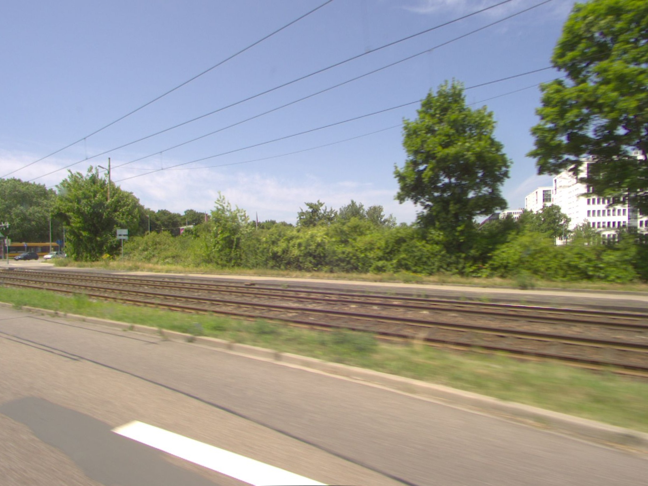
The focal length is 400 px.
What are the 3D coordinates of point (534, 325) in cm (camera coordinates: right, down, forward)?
(463, 175, 893)

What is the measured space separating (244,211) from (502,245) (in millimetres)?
18724

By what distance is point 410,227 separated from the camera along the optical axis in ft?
70.5

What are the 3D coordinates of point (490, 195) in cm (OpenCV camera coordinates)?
(797, -219, 1946)

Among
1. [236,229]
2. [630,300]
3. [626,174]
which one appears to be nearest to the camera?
[630,300]

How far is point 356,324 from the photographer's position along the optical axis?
8975 mm

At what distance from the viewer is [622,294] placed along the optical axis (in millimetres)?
14801

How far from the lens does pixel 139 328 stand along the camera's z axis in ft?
25.8

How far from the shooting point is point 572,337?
7.51 meters

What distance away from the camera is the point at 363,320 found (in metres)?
9.33

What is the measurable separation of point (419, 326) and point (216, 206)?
23861 mm

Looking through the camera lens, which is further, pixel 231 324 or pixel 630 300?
pixel 630 300

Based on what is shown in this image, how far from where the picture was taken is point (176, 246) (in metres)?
37.1

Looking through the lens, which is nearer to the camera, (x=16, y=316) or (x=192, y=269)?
(x=16, y=316)

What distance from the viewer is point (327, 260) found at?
79.1ft

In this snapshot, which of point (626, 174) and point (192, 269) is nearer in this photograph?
point (626, 174)

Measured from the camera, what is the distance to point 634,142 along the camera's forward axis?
15061 millimetres

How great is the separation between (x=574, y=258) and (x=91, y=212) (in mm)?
41976

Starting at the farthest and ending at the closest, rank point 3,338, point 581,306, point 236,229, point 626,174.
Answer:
point 236,229
point 626,174
point 581,306
point 3,338

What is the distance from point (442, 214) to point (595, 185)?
22.1ft

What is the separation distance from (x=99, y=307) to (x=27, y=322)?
178 cm

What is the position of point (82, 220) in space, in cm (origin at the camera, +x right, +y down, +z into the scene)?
(-2645, -234, 4247)

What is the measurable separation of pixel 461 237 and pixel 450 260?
1234 millimetres
